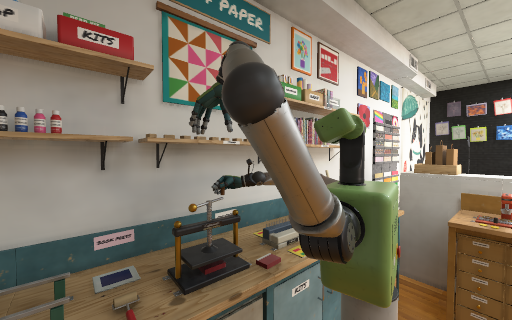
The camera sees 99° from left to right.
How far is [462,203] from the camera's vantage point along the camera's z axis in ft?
6.946

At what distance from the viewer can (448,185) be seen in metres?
2.231

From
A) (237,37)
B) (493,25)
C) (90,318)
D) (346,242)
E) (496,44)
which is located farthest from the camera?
(496,44)

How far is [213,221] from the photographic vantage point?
1001mm

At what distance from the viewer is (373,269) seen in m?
0.517

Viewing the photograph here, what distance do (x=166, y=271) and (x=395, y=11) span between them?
113.69 inches

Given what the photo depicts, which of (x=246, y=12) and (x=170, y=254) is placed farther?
(x=246, y=12)

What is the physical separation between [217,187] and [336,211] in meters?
0.724

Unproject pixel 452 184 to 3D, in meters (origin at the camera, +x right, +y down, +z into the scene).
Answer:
(1.975, 0.246, 2.208)

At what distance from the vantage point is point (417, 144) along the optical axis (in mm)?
4432

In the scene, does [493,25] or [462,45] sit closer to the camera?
[493,25]

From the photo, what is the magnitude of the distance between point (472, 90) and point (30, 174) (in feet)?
21.763

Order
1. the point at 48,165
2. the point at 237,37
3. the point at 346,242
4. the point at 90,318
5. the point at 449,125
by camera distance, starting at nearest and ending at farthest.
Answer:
the point at 346,242, the point at 90,318, the point at 48,165, the point at 237,37, the point at 449,125

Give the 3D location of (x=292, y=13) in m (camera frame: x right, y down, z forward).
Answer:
(0.305, -1.223, 1.834)

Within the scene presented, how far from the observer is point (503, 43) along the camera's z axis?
109.44 inches

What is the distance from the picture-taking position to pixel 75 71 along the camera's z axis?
101.8 centimetres

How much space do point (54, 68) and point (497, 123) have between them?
6457mm

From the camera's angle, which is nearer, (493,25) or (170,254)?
(170,254)

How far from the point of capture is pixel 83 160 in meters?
1.045

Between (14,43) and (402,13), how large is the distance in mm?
2902

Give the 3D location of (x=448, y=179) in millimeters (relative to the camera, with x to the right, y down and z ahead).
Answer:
(1955, 198, 2231)

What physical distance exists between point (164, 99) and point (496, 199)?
9.286ft

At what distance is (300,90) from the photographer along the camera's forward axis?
1752 mm
